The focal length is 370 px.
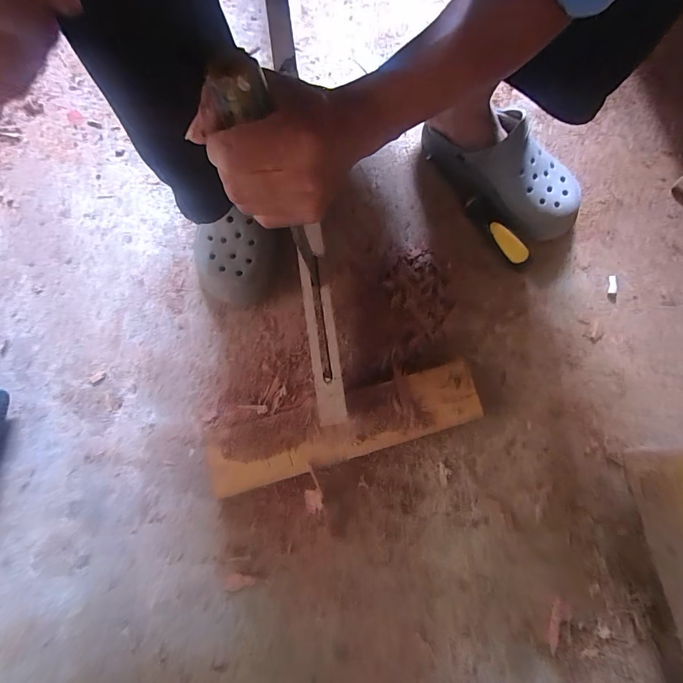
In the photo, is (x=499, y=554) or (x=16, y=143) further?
(x=16, y=143)

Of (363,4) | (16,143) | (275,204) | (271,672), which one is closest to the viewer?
(275,204)

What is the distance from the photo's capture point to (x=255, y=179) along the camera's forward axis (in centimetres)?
22.0

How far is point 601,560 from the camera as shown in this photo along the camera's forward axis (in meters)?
0.492

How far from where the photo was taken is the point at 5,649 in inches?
18.12

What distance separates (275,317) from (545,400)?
0.403 meters

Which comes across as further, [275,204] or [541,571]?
[541,571]

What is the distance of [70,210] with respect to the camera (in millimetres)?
562

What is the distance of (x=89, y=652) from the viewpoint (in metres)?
0.458

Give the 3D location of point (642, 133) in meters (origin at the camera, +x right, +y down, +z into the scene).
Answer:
(0.499, -0.344, 0.614)

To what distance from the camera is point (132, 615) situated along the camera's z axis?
46.7 cm

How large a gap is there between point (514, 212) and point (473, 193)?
6.7 cm

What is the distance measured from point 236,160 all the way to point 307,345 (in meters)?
0.338

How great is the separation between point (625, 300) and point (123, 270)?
75.2 cm

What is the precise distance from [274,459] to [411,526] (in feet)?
0.665

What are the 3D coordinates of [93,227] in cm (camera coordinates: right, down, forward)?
(-37.4, -17.2, 55.7)

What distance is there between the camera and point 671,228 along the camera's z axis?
587 millimetres

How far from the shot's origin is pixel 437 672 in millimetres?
463

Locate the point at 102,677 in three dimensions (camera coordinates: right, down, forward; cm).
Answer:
(-29.3, 41.2, 45.5)

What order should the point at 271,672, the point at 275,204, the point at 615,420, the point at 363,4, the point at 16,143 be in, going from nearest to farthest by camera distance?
the point at 275,204 → the point at 271,672 → the point at 615,420 → the point at 16,143 → the point at 363,4

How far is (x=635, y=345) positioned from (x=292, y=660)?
2.074ft

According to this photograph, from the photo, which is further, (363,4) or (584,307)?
(363,4)

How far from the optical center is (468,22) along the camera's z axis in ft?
0.883
